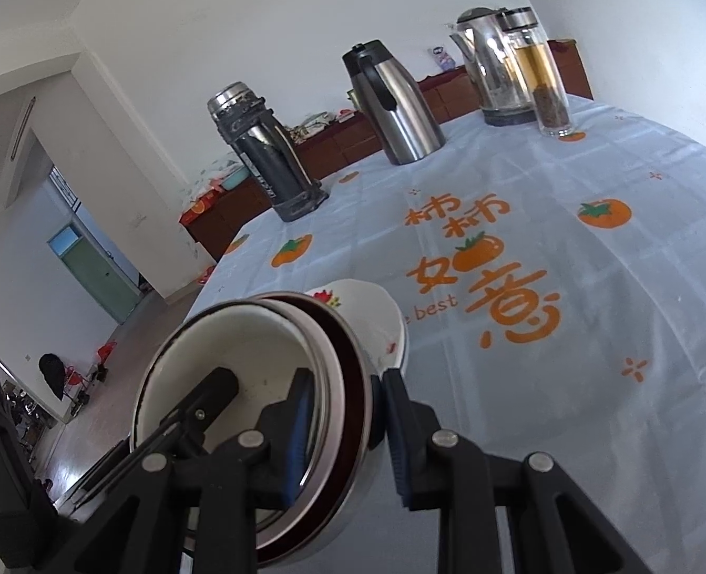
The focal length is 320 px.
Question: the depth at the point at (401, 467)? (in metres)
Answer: 0.073 m.

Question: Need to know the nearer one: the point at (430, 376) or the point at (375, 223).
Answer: The point at (430, 376).

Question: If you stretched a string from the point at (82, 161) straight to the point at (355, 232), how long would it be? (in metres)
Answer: 4.026 m.

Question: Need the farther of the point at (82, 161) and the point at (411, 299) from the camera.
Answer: The point at (82, 161).

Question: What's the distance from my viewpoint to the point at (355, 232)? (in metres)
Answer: 0.482 m.

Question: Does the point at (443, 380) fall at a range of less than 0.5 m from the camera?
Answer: Yes.

